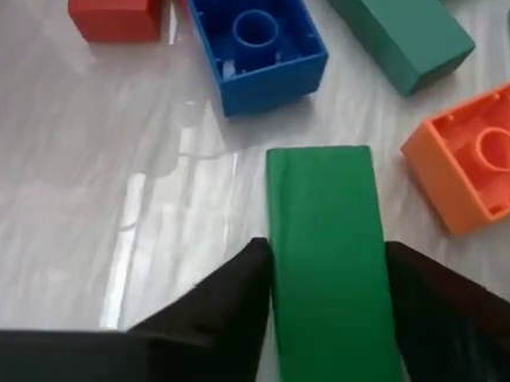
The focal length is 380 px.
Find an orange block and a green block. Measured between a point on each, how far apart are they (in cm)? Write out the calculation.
Orange block: at (504, 148), depth: about 10.4 cm
Green block: at (340, 361), depth: about 8.7 cm
Difference across the image: about 7.0 cm
Depth difference = 10.4 - 8.7 = 1.7 cm
Straight-line distance = sqrt(difference across the image^2 + depth difference^2) = sqrt(7.0^2 + 1.7^2) = 7.2 cm
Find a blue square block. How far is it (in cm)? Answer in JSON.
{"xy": [267, 55], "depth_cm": 10.8}
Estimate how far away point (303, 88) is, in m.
0.12
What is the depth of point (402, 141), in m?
0.12
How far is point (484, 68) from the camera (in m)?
0.14
